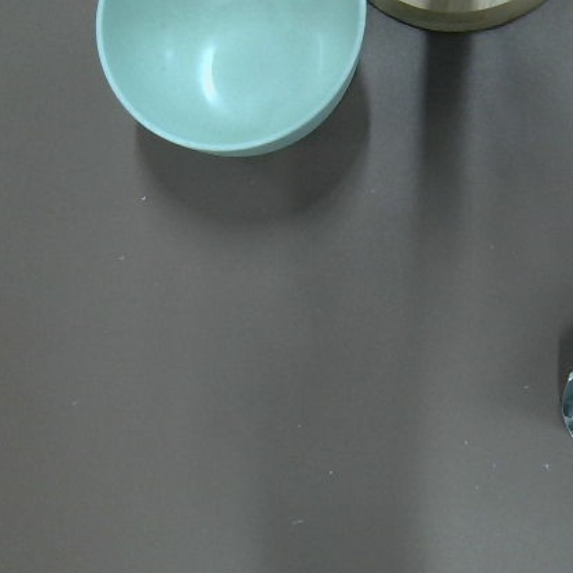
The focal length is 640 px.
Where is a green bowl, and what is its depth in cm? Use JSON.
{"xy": [223, 68], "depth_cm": 35.8}
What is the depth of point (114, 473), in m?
0.36
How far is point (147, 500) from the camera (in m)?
0.35
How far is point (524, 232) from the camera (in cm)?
34.2
